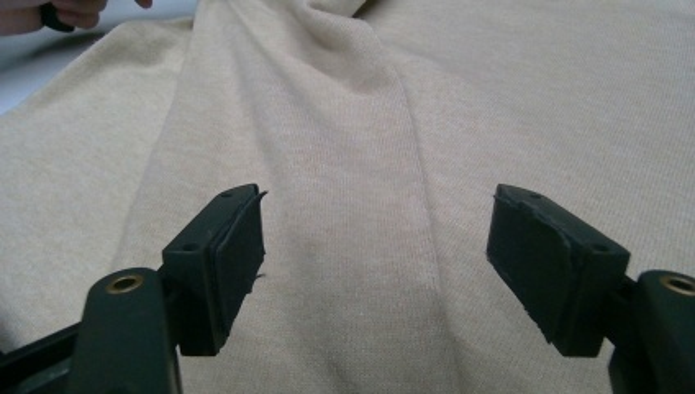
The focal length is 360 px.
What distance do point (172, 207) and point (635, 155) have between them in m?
0.227

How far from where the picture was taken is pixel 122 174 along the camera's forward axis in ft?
0.611

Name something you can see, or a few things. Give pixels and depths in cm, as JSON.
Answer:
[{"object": "sweater", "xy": [345, 123], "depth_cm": 19.6}]

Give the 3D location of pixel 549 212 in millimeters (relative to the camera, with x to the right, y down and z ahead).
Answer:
(47, 4, 82)

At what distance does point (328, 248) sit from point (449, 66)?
0.167 meters

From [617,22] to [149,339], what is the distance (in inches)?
13.98

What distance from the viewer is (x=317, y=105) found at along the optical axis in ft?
0.678

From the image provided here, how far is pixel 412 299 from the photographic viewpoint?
0.129 metres

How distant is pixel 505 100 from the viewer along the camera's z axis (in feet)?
0.699

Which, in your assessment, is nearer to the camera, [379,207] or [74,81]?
[379,207]

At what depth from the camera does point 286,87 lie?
0.723 ft

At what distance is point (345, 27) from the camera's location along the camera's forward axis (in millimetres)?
254

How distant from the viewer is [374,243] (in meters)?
0.144

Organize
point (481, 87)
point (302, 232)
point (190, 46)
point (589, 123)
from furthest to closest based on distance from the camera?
point (190, 46) → point (481, 87) → point (589, 123) → point (302, 232)

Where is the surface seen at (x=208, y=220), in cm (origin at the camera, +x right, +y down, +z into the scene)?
(-3.1, 0.5, 8.0)

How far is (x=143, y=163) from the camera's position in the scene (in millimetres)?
191

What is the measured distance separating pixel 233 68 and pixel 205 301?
0.208 metres

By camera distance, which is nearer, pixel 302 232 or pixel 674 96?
pixel 302 232
